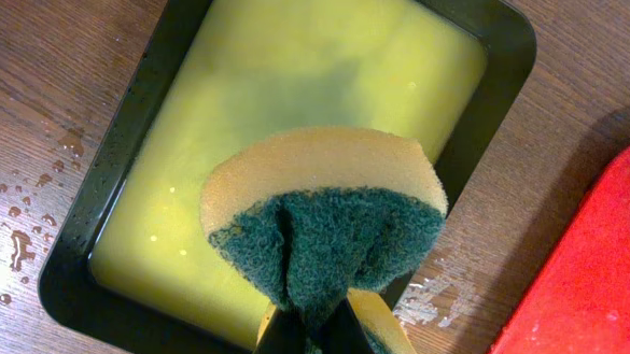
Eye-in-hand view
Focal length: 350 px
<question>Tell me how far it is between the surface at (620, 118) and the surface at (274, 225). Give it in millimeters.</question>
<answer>approximately 293 mm</answer>
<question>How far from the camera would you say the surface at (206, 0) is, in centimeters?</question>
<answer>approximately 20.4 cm</answer>
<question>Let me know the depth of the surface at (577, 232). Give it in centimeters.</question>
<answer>approximately 25.3 cm</answer>
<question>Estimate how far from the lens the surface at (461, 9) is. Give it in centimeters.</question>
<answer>approximately 20.6 cm</answer>
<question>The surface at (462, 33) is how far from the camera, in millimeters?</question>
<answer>approximately 224 mm</answer>
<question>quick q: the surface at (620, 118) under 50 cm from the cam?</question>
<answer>yes</answer>
